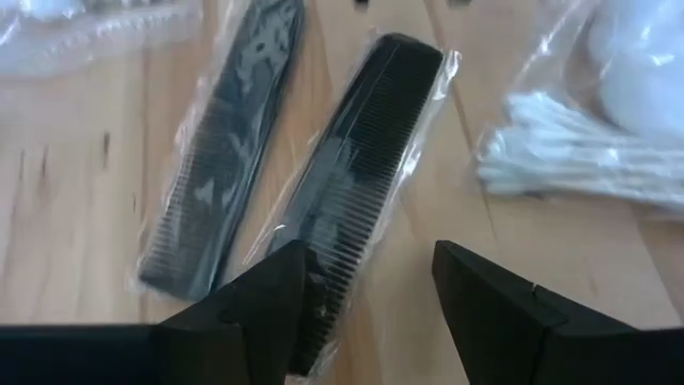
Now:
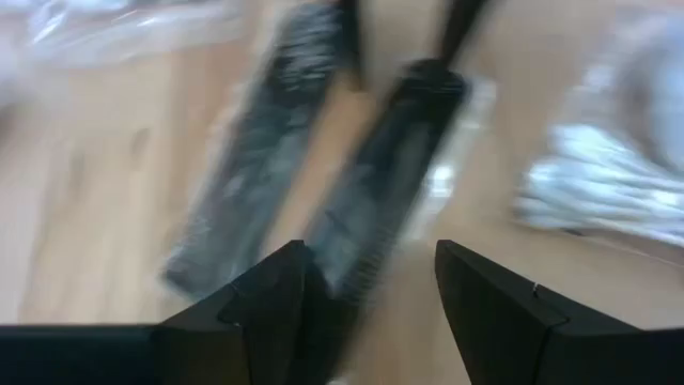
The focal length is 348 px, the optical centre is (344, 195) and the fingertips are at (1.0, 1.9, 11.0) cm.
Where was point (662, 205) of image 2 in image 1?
[613, 163]
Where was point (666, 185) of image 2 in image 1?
[616, 143]
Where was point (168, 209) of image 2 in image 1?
[139, 206]
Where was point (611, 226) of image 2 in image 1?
[569, 186]
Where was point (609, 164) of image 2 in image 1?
[564, 128]
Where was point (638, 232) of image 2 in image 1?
[593, 190]
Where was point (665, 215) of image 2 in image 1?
[617, 171]
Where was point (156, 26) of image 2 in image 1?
[116, 29]
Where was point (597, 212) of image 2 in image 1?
[555, 174]
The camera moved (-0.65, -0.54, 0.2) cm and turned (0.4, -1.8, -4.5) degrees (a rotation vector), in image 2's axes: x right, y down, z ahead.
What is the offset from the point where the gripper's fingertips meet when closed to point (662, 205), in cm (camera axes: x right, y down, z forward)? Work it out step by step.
Match in image 1: (613, 163)
Lens distortion: small
Corrected for the turn = (613, 163) rotated by (-0.4, 1.8, 4.5) degrees = (632, 187)
Shift in x = 632 − 662 = -30 px
Pixels from centre = 632 − 344 = 288 px
Depth = (focal length × move right − pixels from centre × move ahead) / shift = (348 × (-0.65) − 288 × 0.2) / (-30) = (-226.2 − 57.6) / (-30) = -283.8 / (-30) = 9.5 cm
Right of the camera = (x − centre x) × depth / focal length = (662 − 344) × 9.5 / 348 = 8.7 cm
Down from the camera = (y − centre y) × depth / focal length = (205 − 195) × 9.5 / 348 = 0.3 cm
Offset = (right, down, depth) − fingertips = (8.7, 0.3, 9.5) − (1.0, 1.9, 11.0) = (7.7, -1.6, -1.5) cm
Is that point where the fingertips would close? no
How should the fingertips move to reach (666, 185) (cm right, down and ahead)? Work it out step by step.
Match in image 1: (616, 143)
Lens distortion: small
Corrected for the turn = (616, 143) rotated by (-0.4, 1.8, 4.5) degrees = (637, 167)
Shift in x = 637 − 666 = -29 px
Pixels from centre = 637 − 344 = 293 px
Depth = (focal length × move right − pixels from centre × move ahead) / shift = (348 × (-0.65) − 293 × 0.2) / (-29) = (-226.2 − 58.6) / (-29) = -284.8 / (-29) = 9.8 cm
Right of the camera = (x − centre x) × depth / focal length = (666 − 344) × 9.8 / 348 = 9.1 cm
Down from the camera = (y − centre y) × depth / focal length = (185 − 195) × 9.8 / 348 = -0.3 cm
Offset = (right, down, depth) − fingertips = (9.1, -0.3, 9.8) − (1.0, 1.9, 11.0) = (8.1, -2.2, -1.2) cm
Is that point where the fingertips would close? no
